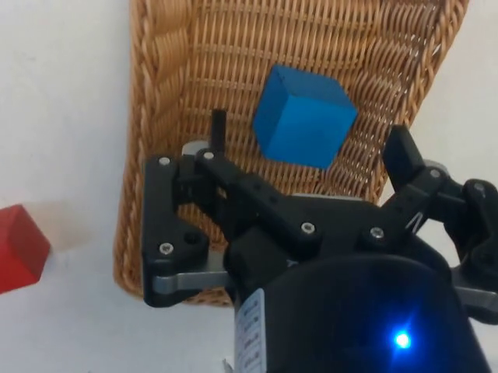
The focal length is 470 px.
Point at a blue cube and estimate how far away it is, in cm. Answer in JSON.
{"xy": [304, 117], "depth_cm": 30.8}
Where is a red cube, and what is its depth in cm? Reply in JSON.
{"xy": [19, 249], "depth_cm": 37.6}
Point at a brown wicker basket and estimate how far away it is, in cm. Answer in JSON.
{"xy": [163, 93], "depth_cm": 31.1}
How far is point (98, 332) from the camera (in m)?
0.503
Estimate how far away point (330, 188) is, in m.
0.397
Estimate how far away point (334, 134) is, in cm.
32.0
